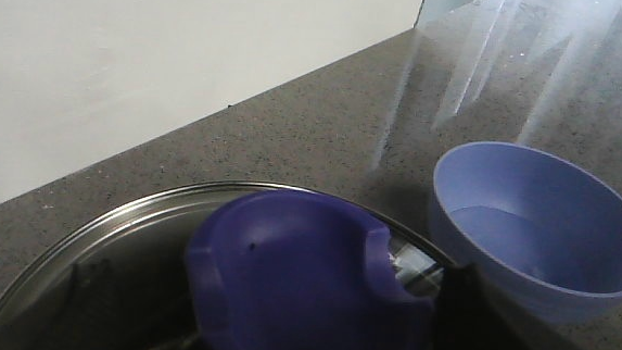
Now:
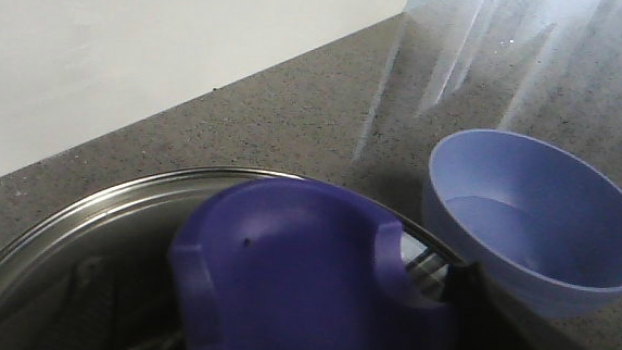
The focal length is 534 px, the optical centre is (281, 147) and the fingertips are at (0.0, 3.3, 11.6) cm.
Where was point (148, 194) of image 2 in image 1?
[167, 206]
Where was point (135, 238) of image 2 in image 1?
[151, 245]
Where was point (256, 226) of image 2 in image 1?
[260, 232]
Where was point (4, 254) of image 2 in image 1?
[38, 264]
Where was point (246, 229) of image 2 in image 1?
[252, 235]
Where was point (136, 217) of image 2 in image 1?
[157, 227]
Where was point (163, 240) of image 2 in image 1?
[178, 247]
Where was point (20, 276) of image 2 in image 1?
[52, 283]
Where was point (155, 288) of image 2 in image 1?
[170, 290]
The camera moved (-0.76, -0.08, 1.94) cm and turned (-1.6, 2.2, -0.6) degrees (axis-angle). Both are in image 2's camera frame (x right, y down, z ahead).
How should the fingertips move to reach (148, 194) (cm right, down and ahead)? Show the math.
Match in image 1: (167, 206)
Lens distortion: small
With the camera's turn undone = (167, 206) rotated by (1.6, -2.2, 0.6) degrees = (145, 190)
Shift in y = 190 - 194 = -4 px, too small to triangulate
Estimated depth ~ 19.2 cm
Right of the camera = (x - centre x) * depth / focal length = (148 - 281) * 19.2 / 534 = -4.8 cm
Down from the camera = (y - centre y) * depth / focal length = (194 - 147) * 19.2 / 534 = 1.7 cm
Offset = (right, down, depth) - fingertips = (-4.8, 1.7, 19.2) - (0.0, 3.3, 11.6) = (-4.8, -1.6, 7.6) cm
Between the fingers? no
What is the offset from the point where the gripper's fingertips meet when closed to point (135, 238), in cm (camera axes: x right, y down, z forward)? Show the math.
Match in image 1: (151, 245)
Lens distortion: small
With the camera's turn undone = (151, 245) rotated by (1.6, -2.2, 0.6) degrees = (129, 229)
Shift in y = 229 - 238 = -9 px, too small to triangulate
Estimated depth ~ 18.6 cm
Right of the camera = (x - centre x) * depth / focal length = (135 - 281) * 18.6 / 534 = -5.1 cm
Down from the camera = (y - centre y) * depth / focal length = (238 - 147) * 18.6 / 534 = 3.2 cm
Offset = (right, down, depth) - fingertips = (-5.1, 3.2, 18.6) - (0.0, 3.3, 11.6) = (-5.1, -0.1, 7.0) cm
Between the fingers? no
